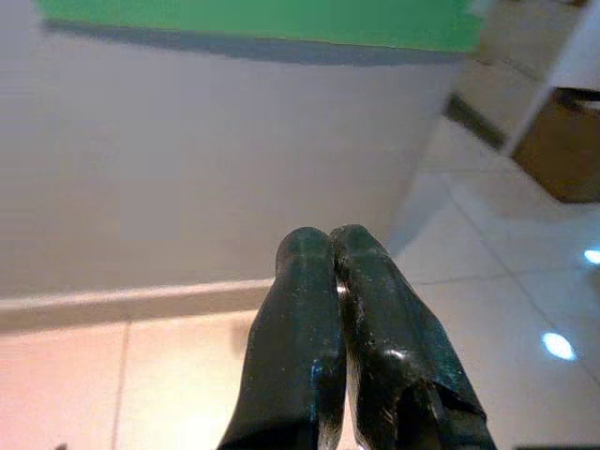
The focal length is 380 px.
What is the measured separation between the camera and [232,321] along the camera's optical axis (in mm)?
949

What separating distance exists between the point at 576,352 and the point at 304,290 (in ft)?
3.898

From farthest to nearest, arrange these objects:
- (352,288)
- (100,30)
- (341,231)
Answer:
(100,30) > (341,231) > (352,288)

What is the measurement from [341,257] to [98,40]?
1.841 ft

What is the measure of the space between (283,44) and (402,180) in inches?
15.69

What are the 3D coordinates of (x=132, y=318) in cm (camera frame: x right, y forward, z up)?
(-39.3, 88.7, -23.1)

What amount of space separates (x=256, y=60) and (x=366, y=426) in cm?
56.5

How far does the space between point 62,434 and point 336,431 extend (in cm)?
92.8

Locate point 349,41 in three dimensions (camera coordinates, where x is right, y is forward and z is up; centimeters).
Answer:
(7.3, 55.7, 26.4)

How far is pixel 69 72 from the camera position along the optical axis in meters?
0.522

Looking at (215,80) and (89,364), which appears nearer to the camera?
(215,80)

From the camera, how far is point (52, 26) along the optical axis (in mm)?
481

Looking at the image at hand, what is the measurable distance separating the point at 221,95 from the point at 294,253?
0.552 meters

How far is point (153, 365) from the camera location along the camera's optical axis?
856mm

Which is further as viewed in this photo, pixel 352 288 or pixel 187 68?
pixel 187 68

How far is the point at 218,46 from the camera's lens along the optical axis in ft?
1.753

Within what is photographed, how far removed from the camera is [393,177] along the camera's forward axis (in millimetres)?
801

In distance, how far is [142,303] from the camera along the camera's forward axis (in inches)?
34.03

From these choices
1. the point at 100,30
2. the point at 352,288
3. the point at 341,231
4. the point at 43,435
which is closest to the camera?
the point at 352,288

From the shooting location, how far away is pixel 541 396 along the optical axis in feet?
2.879

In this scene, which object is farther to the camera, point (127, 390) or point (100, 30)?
point (127, 390)

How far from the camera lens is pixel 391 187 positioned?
0.817m

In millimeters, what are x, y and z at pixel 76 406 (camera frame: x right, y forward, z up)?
(-467, 788, -390)
